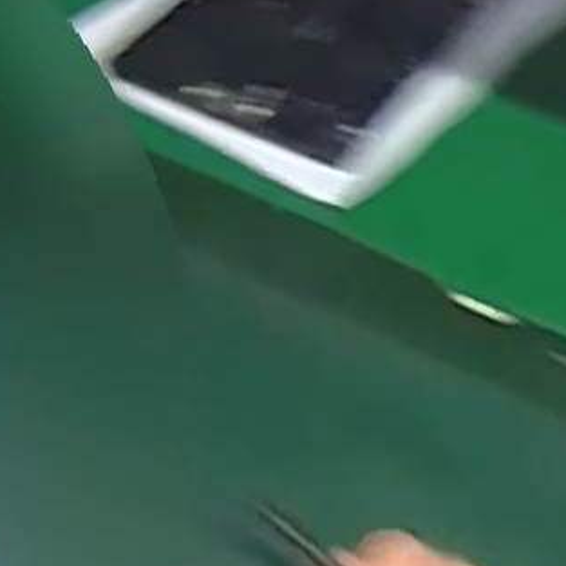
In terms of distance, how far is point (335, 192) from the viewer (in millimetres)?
580

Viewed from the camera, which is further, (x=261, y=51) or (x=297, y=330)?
(x=261, y=51)

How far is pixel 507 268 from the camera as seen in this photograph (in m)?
0.57

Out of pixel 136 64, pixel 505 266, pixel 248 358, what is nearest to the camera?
pixel 248 358

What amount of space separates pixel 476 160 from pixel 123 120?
178 mm

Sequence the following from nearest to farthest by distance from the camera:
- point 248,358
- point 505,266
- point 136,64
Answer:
point 248,358, point 505,266, point 136,64

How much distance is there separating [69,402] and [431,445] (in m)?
0.15

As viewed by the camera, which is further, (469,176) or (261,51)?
(261,51)

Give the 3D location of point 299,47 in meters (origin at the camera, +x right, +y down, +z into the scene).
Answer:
(0.009, -0.130, 0.660)

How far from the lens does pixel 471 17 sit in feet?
2.23

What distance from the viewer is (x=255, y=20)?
26.49 inches

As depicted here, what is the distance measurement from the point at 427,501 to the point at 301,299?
106 millimetres

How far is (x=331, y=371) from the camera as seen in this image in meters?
0.50

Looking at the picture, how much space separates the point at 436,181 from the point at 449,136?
0.099 ft

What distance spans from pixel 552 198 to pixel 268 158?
141 millimetres

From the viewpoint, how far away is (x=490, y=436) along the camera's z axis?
1.591 ft

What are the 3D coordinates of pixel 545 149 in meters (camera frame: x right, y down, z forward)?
(0.131, -0.067, 0.591)

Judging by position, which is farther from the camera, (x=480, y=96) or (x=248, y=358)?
(x=480, y=96)

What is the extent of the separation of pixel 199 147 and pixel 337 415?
0.17 metres

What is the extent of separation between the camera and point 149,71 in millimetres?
652

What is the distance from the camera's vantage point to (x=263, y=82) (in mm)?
645

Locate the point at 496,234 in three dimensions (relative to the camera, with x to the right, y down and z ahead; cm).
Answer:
(10.4, -2.4, 57.9)

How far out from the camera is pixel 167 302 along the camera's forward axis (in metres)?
0.52
